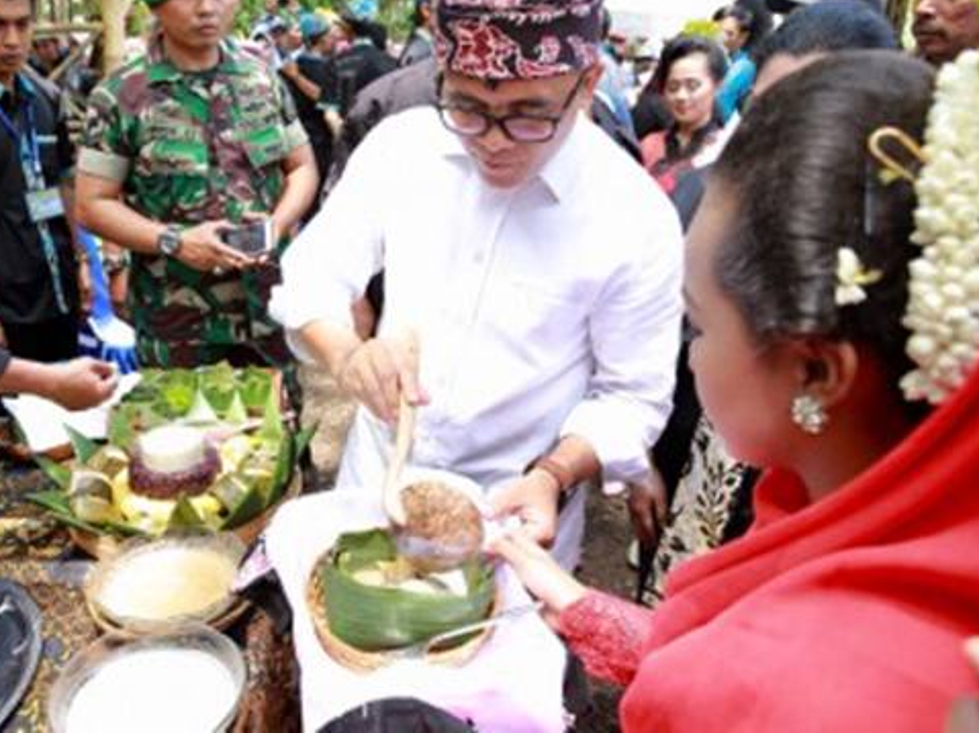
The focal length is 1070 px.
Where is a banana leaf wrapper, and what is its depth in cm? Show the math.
Pixel: (389, 603)
Opposite edges: (321, 584), (489, 611)
Span in the image = √((489 - 321)² + (611 - 584)²) = 170 px
Physical span ≈ 20.4 cm
Depth = focal length · physical span / span in the image = 1070 · 20.4 / 170 = 128.4 cm
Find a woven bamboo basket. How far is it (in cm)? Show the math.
Pixel: (375, 656)
Opposite edges: (313, 621), (475, 654)
Span in the image = √((475 - 313)² + (654 - 621)²) = 165 px
Physical span ≈ 19.7 cm
Depth = focal length · physical span / span in the image = 1070 · 19.7 / 165 = 127.8 cm
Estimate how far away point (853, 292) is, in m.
0.906
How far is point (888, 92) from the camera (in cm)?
93.8
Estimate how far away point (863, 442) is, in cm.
100.6
